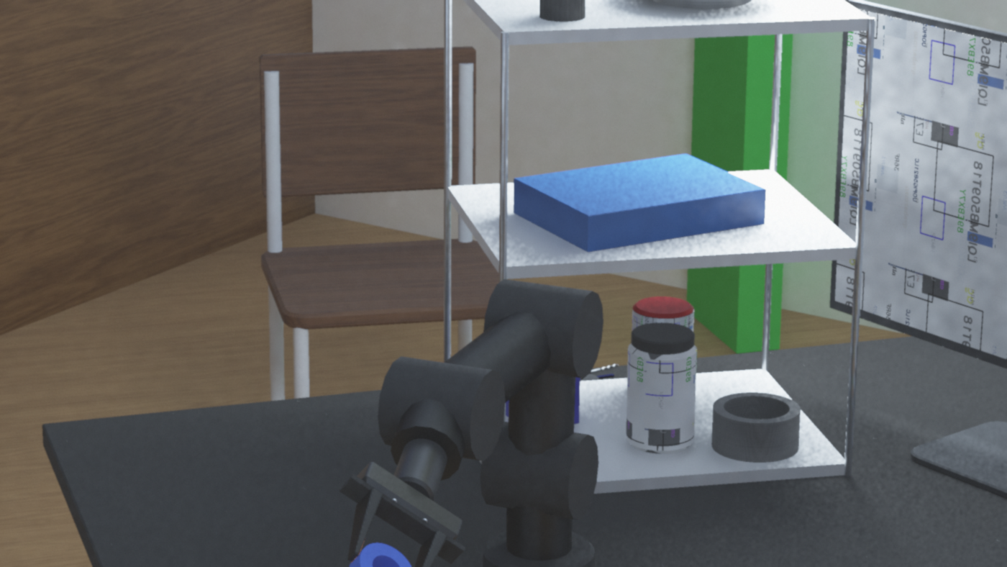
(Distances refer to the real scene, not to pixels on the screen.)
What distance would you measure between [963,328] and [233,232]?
391.1cm

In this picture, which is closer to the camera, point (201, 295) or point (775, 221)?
point (775, 221)

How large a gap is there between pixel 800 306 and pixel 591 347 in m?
3.70

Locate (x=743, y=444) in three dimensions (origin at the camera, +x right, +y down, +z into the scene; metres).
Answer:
(0.273, 0.183, 3.033)

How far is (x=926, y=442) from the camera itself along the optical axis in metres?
3.14

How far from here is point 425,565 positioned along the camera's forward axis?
240.0cm

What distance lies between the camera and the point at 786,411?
3.08m

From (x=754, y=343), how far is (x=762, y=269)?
17.6cm

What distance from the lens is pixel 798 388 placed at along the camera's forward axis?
330.6 centimetres

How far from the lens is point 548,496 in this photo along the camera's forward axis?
268.3 centimetres

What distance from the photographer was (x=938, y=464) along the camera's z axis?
9.998 ft

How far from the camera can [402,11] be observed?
265.75 inches

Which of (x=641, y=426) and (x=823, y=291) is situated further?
(x=823, y=291)

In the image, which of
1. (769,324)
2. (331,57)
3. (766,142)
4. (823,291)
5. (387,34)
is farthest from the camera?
(387,34)

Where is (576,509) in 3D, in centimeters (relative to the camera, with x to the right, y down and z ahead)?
(7.4, 22.8, 270.1)

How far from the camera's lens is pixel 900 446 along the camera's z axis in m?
3.12

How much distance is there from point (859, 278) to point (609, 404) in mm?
395

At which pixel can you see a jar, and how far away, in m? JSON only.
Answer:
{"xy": [661, 388], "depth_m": 3.028}
